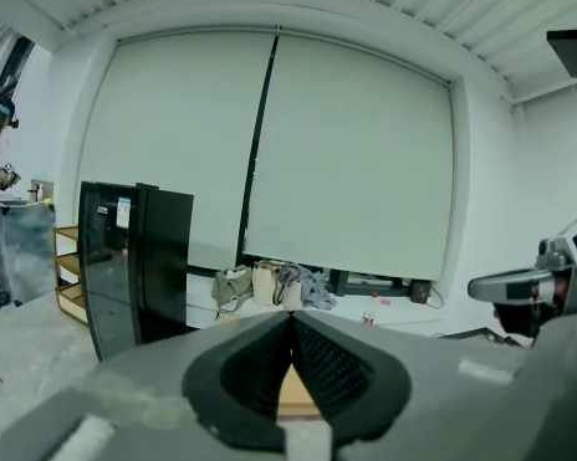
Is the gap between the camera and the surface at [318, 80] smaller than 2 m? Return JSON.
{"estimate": true}
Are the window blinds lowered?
Yes, the large blinds are pulled down.
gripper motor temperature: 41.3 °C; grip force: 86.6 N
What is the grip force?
The grip force is 86.6 N.
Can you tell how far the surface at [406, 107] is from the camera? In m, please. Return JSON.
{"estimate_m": 1.24}
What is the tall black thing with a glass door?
It looks like a display fridge or cabinet.
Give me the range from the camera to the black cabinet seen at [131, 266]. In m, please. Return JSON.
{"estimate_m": 0.55}
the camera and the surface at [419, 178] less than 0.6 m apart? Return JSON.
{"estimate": false}
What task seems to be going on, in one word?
Manipulation
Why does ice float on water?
Ice floats because it is less dense than liquid water.
